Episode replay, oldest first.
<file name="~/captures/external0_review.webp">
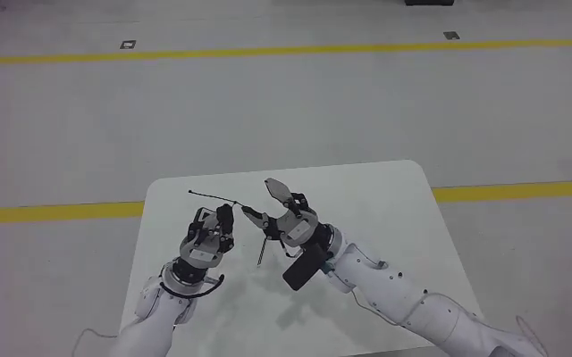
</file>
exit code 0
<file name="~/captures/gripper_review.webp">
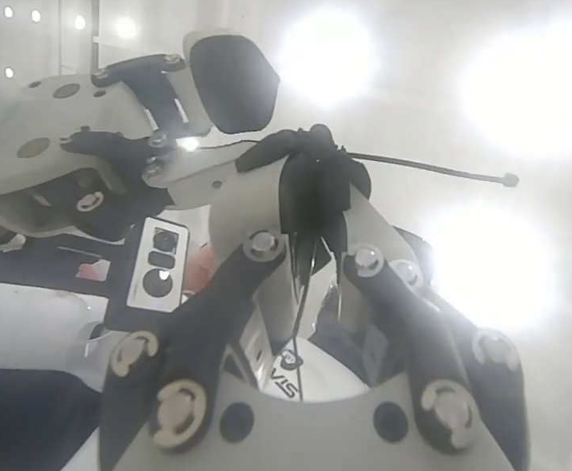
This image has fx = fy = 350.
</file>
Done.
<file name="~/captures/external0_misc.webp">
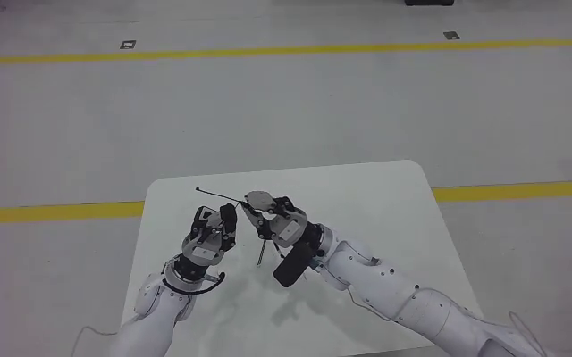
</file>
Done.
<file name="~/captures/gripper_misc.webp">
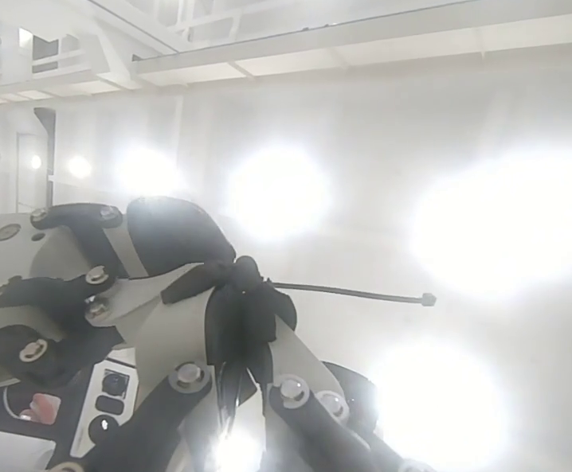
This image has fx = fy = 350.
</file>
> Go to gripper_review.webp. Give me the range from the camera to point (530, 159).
15.8 feet
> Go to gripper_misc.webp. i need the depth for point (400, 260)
19.7 feet
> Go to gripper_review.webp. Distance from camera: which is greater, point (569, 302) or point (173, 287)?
Point (569, 302)
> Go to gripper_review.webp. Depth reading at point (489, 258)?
18.1 feet
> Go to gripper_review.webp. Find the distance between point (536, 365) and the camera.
18.3 feet
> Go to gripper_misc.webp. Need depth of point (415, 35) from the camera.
19.2 feet
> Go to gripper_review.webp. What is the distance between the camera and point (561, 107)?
14.5 feet
